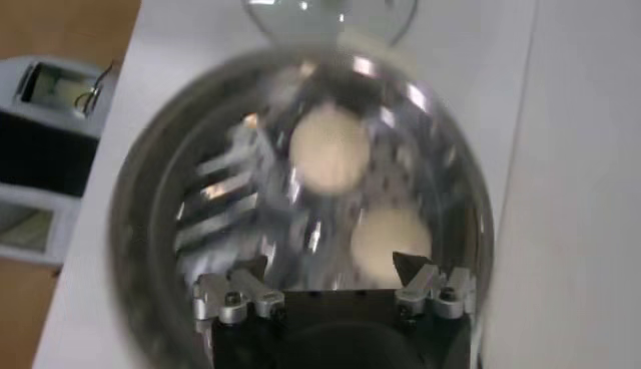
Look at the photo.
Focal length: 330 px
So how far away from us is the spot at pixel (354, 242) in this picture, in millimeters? The spot at pixel (354, 242) sits about 319 millimeters away.
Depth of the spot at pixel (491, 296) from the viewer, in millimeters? About 494 millimeters from the camera.
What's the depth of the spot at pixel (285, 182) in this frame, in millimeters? Its depth is about 320 millimeters.
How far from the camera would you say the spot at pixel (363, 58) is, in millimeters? Maybe 263 millimeters.
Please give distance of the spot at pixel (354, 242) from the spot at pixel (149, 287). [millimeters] I get 183 millimeters.
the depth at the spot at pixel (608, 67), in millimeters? 549 millimeters, roughly.
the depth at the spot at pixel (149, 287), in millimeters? Maybe 275 millimeters.
